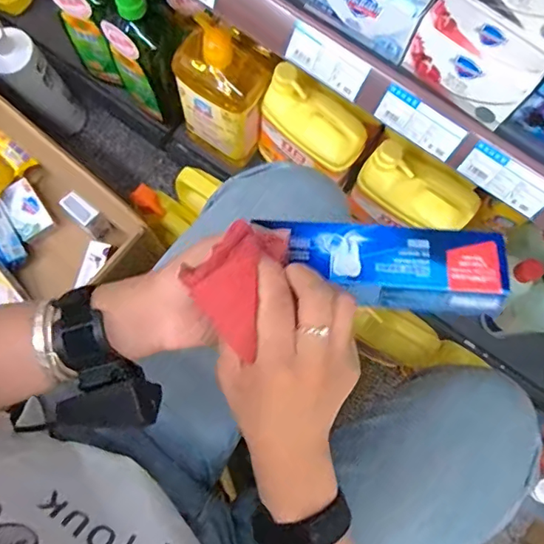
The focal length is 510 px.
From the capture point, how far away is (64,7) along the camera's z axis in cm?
68.0

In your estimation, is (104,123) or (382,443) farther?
(104,123)

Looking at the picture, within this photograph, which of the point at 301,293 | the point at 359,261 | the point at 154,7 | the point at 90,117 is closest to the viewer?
the point at 301,293

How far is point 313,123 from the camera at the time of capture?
0.640m

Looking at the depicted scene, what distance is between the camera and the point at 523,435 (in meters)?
0.510

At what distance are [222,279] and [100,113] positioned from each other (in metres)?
0.720

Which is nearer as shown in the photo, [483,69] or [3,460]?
[3,460]

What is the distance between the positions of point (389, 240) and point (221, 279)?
0.129m

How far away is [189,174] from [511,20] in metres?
0.485

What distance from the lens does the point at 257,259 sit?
0.313m

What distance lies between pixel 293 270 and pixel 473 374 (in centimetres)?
32.3

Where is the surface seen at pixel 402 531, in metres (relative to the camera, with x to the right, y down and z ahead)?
(0.116, 0.231, 0.461)

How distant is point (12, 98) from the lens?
804 millimetres

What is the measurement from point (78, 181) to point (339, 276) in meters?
0.769

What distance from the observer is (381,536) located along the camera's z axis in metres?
0.463

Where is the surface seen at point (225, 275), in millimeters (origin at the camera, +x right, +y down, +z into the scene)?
(-28, 2, 306)

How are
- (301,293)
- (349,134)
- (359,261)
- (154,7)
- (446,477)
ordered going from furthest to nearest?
(154,7) > (349,134) > (446,477) > (359,261) > (301,293)

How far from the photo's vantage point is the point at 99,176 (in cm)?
96.9

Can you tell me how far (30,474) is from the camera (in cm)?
34.4

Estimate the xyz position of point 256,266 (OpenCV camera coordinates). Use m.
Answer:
(-0.010, -0.003, 0.312)

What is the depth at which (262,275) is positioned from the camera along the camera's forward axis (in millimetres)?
311

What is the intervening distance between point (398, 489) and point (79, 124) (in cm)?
78.0

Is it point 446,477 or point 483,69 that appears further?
point 446,477
